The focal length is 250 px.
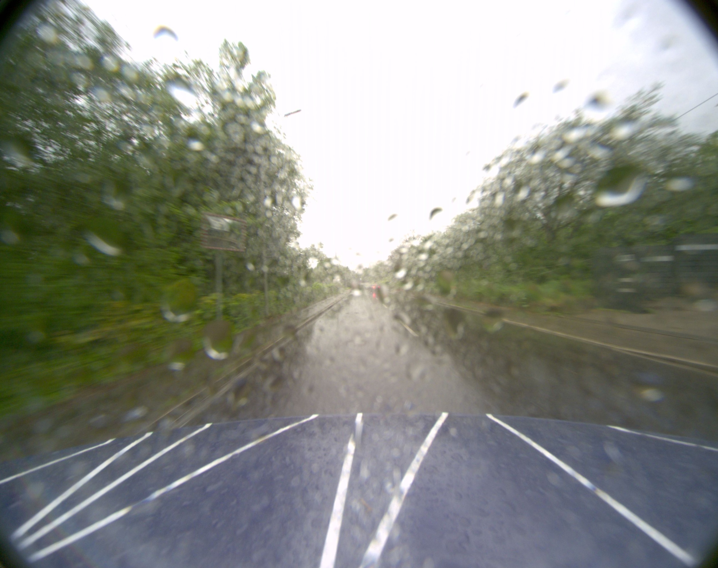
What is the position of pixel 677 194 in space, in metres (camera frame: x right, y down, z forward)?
(15.50, -4.47, 12.31)

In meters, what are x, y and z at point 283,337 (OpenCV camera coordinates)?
(-2.34, 1.56, 7.72)

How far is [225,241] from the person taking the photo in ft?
22.4

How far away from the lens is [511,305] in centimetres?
1218

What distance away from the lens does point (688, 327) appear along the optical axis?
6.82 metres

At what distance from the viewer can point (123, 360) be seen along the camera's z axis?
14.1 ft

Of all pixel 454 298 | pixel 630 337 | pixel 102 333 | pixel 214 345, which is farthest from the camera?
pixel 454 298

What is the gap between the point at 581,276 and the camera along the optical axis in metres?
12.4

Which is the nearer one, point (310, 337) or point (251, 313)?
point (310, 337)

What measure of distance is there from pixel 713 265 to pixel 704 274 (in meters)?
0.45

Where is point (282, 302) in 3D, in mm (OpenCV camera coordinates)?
(-3962, 805, 12868)

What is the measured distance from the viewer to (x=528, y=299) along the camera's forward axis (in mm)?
10813

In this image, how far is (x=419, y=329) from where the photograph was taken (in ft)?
30.0

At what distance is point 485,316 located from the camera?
11.0 m

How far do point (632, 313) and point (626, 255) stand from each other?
2667mm

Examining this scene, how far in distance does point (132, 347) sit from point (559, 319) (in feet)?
41.5

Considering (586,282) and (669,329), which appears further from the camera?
(586,282)

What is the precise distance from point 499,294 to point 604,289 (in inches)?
161

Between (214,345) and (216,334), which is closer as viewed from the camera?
(214,345)

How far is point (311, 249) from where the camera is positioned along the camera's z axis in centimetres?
1728

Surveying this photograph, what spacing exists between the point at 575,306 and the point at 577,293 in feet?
3.13

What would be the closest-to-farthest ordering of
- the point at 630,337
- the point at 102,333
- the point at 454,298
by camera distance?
the point at 102,333, the point at 630,337, the point at 454,298

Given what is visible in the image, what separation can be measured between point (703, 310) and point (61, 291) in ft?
54.5
